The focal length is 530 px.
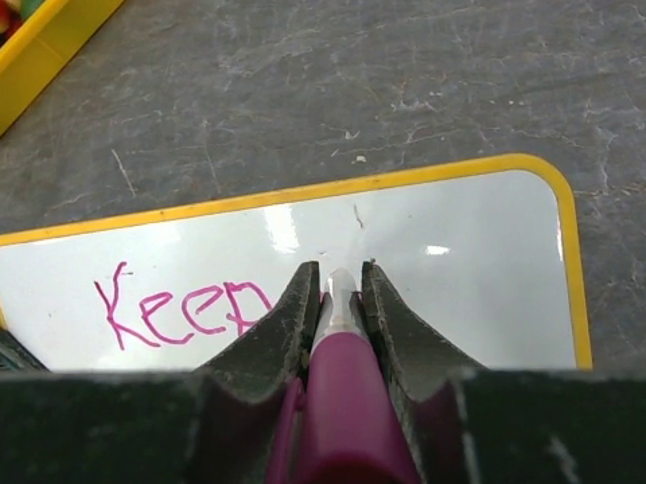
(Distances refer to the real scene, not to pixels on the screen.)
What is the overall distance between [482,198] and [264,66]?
332mm

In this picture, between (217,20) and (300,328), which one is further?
(217,20)

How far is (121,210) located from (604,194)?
38.8 centimetres

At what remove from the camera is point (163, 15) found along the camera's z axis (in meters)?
0.56

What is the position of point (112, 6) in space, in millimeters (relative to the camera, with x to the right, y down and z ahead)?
(-236, -265, 583)

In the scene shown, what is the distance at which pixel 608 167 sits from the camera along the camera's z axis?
32.7cm

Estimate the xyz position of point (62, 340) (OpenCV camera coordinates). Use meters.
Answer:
(-0.140, 0.053, 0.292)

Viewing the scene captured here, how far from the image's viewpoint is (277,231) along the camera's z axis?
0.760ft

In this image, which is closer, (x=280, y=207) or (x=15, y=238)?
(x=280, y=207)

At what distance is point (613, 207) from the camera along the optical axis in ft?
1.04

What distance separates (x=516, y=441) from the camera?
0.03 metres

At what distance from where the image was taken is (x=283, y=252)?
0.767 feet

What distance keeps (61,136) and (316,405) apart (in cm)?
55.4

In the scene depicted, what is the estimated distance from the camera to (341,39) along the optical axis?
45.3 cm

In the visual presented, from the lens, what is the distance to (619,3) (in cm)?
36.6

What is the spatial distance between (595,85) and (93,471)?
397mm

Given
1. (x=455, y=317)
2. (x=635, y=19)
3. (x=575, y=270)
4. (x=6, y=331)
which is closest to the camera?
(x=575, y=270)

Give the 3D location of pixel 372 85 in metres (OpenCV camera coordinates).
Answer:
(0.040, -0.128, 0.423)

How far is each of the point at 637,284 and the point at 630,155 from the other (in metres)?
0.09

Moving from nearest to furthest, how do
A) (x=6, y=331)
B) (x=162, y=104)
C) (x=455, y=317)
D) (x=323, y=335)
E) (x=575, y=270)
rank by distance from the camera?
1. (x=323, y=335)
2. (x=575, y=270)
3. (x=455, y=317)
4. (x=6, y=331)
5. (x=162, y=104)

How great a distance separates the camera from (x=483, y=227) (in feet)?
0.67

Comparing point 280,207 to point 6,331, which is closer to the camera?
point 280,207

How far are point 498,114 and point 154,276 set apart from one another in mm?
260
